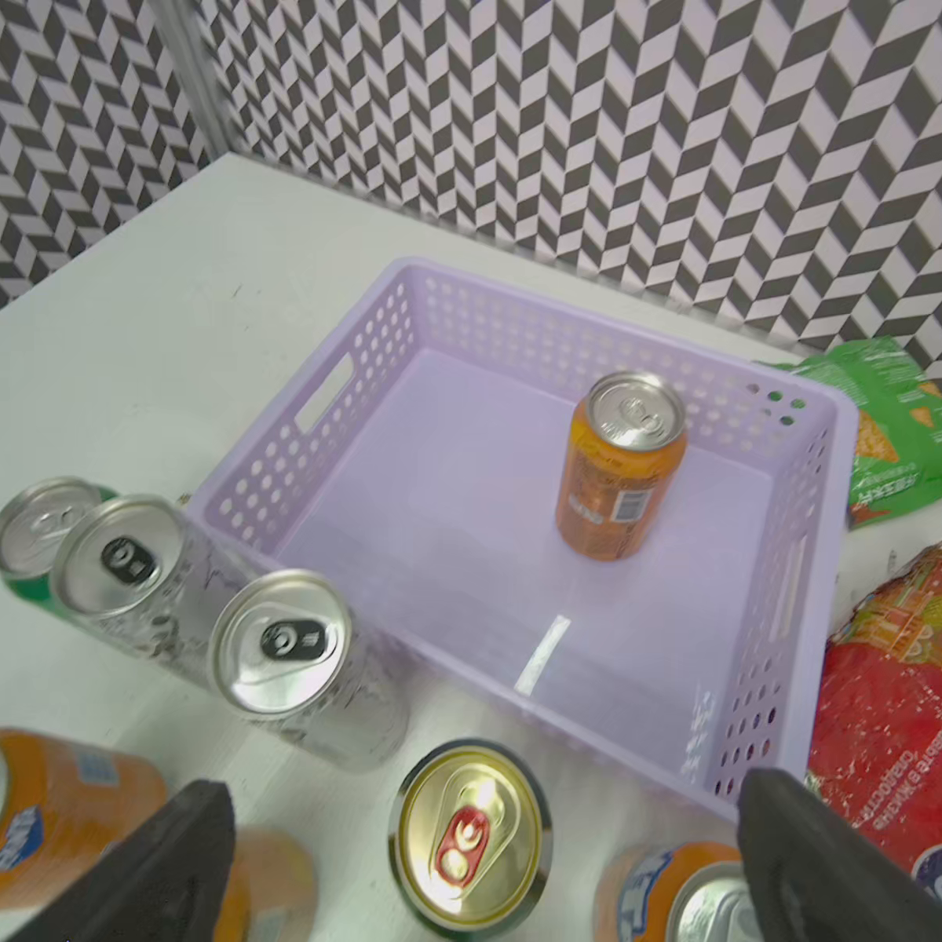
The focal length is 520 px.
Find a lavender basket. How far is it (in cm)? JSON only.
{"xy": [389, 479], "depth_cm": 40.8}
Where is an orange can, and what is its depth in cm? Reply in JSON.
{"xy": [625, 456], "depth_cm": 28.3}
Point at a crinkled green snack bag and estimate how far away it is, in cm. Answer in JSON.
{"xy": [923, 453], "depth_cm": 37.7}
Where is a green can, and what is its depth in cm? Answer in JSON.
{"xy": [43, 512], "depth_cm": 26.3}
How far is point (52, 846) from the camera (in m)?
0.212
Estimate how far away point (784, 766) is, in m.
0.231
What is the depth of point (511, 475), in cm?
40.5
